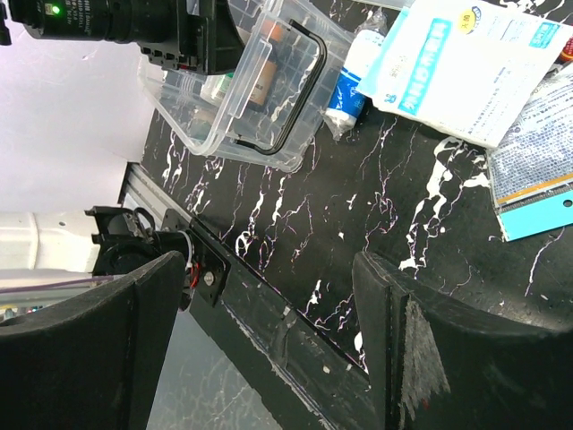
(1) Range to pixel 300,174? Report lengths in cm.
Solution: 39.3
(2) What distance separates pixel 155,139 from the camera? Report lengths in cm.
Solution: 66.5
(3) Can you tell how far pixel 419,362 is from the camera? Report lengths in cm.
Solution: 8.1
